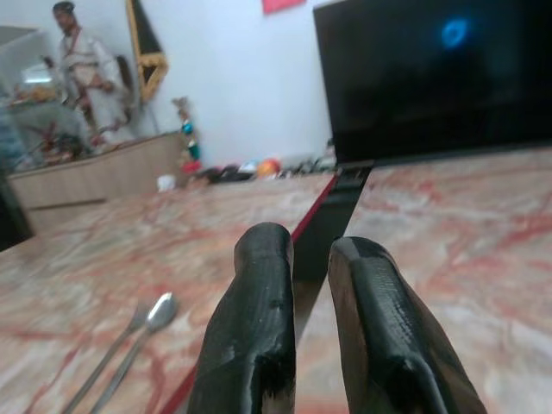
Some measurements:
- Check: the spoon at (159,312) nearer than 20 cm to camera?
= nope
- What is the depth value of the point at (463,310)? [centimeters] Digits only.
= 35.7
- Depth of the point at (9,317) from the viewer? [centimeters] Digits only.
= 56.6
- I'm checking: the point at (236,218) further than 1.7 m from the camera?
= nope
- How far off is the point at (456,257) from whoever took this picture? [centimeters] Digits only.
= 45.3
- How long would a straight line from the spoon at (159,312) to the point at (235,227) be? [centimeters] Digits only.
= 31.7
